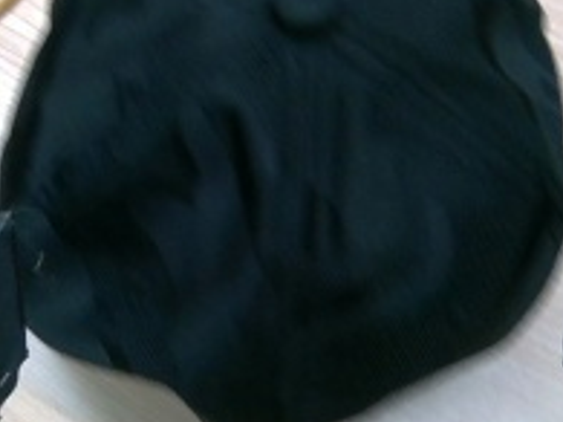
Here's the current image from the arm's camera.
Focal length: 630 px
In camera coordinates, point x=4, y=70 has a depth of 11.3 in.
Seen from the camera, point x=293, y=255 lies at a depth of 6.4 in.
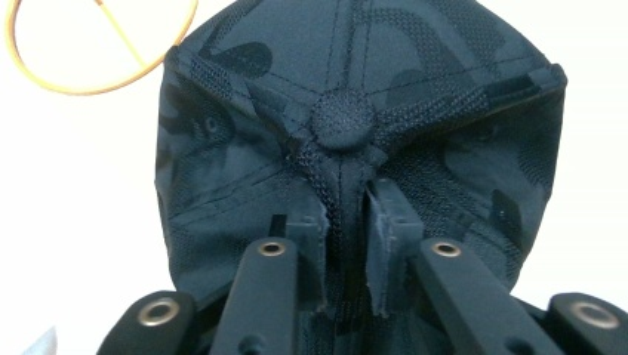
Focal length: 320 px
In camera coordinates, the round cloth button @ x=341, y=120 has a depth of 3.7 in.
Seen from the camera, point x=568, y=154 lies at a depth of 7.6 in.
